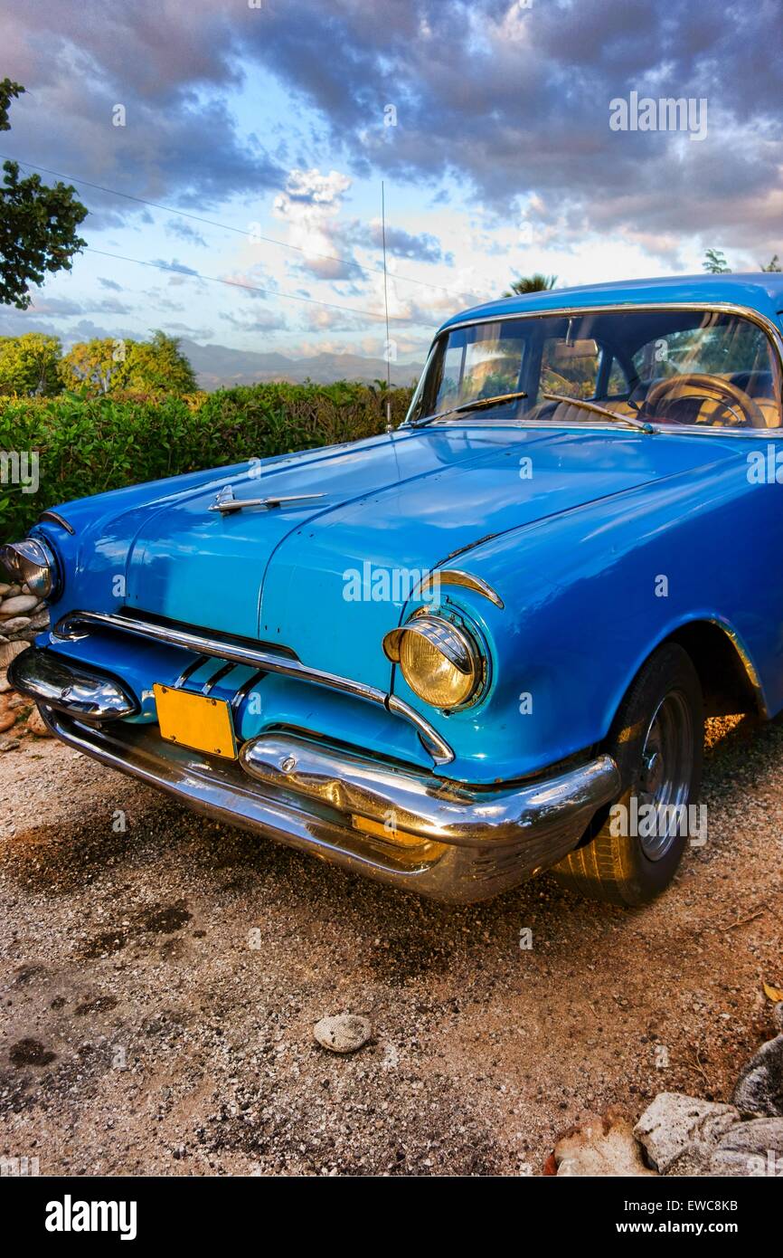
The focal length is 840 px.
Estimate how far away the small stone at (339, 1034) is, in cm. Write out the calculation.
Edges: (312, 1034), (372, 1034)
Physical size ≈ 14.5 cm
Apparent size = 372 - 312 = 60 px
Depth = focal length × physical size / apparent size = 840 × 14.5 / 60 = 203.0 cm
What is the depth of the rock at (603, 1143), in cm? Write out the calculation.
Edges: (552, 1171), (655, 1171)
Physical size ≈ 20.9 cm
Apparent size = 655 - 552 = 103 px
Depth = focal length × physical size / apparent size = 840 × 20.9 / 103 = 170.4 cm
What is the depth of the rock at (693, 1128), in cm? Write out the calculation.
Edges: (645, 1156), (736, 1111)
Physical size ≈ 20.8 cm
Apparent size = √((736 - 645)² + (1156 - 1111)²) = 102 px
Depth = focal length × physical size / apparent size = 840 × 20.8 / 102 = 171.3 cm
